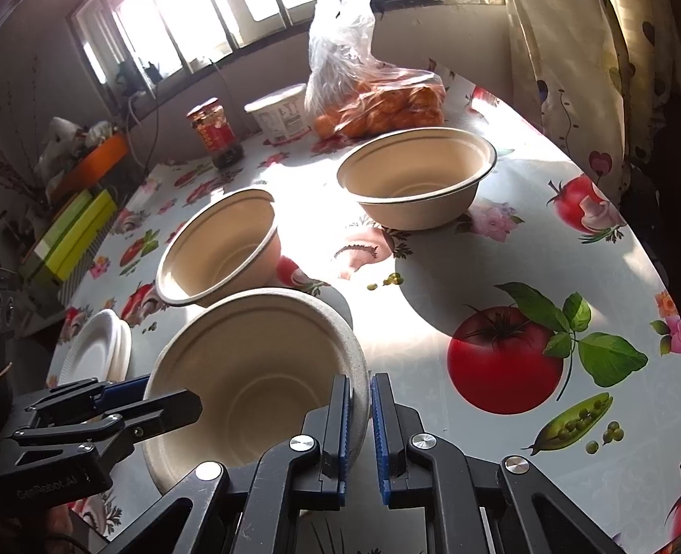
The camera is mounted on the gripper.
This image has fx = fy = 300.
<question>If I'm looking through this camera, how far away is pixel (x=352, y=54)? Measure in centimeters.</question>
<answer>35.3 cm</answer>
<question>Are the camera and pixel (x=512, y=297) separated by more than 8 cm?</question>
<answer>Yes</answer>
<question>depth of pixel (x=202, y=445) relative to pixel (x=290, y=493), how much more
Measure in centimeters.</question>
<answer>8.8 cm</answer>
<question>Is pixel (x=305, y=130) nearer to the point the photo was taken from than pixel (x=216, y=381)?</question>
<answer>No</answer>
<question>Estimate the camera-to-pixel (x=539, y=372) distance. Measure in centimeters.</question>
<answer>13.2 cm</answer>
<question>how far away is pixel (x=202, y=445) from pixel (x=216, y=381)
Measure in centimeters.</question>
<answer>4.3 cm</answer>
